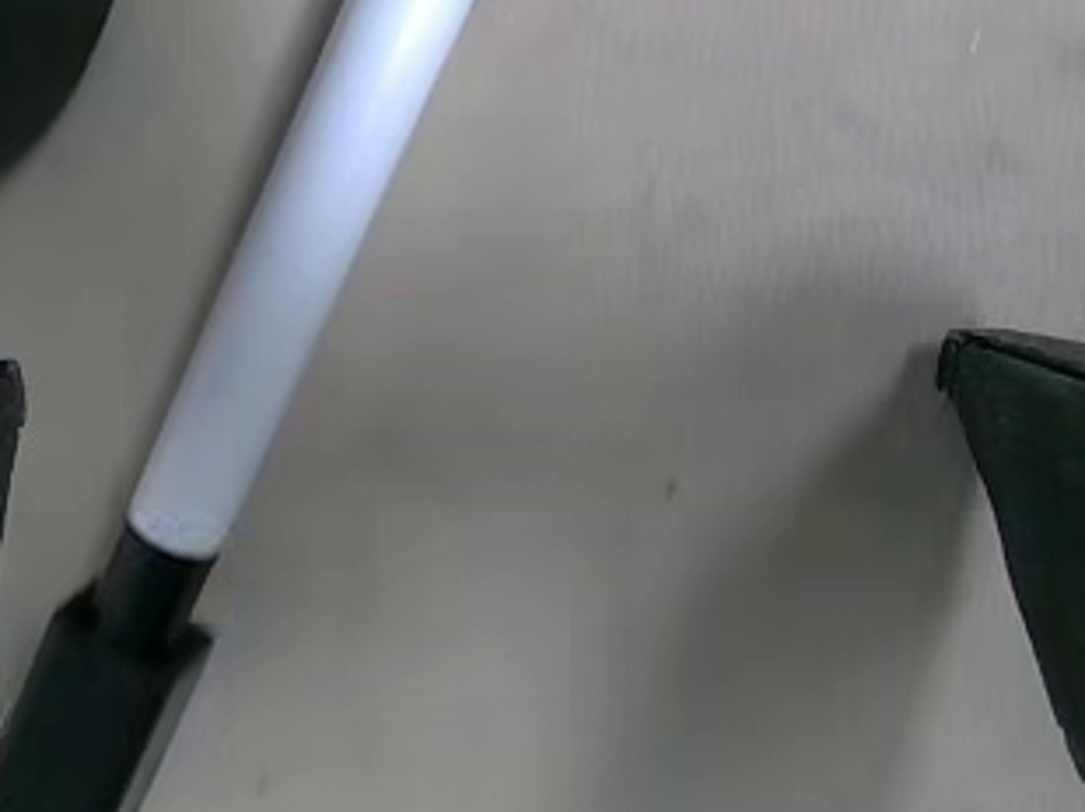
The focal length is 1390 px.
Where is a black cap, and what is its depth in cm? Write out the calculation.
Position in the image: (89, 743)
Endpoints: (14, 704), (157, 769)
Apparent size = √((157 − 14)² + (769 − 704)²) = 157 px
Real size ≈ 1.4 cm
Distance = focal length × real size / apparent size = 1390 × 1.4 / 157 = 12.4 cm
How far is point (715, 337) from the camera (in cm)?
10.5
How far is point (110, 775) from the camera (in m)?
0.12
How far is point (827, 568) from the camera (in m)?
0.10
